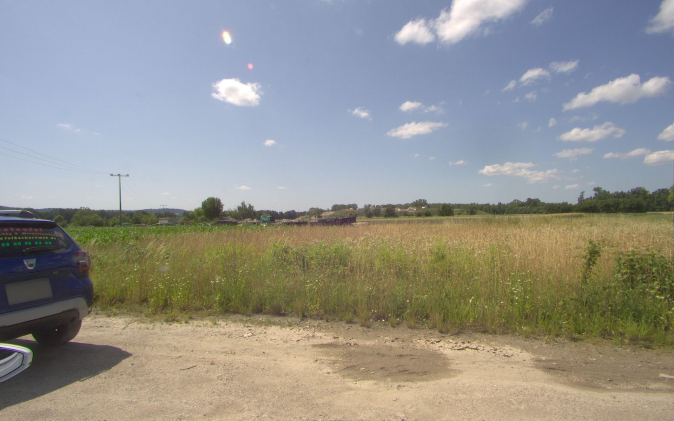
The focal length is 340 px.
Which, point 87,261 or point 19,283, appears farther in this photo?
point 87,261

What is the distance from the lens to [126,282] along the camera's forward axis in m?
7.03

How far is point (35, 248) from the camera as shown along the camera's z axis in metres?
3.68

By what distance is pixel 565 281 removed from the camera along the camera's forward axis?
17.5 feet

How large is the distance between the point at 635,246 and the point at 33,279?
9041mm

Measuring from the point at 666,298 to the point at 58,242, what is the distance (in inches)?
311

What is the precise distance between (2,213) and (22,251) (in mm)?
1106

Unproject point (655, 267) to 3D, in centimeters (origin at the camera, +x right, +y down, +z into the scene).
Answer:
(466, 71, 506)

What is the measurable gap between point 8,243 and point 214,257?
445 centimetres

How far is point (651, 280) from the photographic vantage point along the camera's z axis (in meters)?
5.02

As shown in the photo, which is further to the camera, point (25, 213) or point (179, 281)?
point (179, 281)

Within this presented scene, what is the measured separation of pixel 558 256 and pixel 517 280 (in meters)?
1.13

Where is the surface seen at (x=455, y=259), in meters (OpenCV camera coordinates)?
(1.97, 0.68, 5.74)

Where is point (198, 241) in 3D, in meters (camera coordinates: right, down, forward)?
(-5.03, 0.86, 12.50)

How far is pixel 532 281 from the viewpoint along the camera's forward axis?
4.83 m

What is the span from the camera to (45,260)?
3.67 meters

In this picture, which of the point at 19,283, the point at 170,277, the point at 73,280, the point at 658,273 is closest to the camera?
the point at 19,283

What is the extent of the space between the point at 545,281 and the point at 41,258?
6409mm

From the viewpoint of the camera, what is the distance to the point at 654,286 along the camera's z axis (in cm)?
479

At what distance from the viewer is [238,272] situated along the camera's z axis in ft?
21.3

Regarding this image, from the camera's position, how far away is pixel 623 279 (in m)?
5.31

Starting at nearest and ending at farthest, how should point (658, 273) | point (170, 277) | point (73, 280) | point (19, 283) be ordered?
point (19, 283)
point (73, 280)
point (658, 273)
point (170, 277)
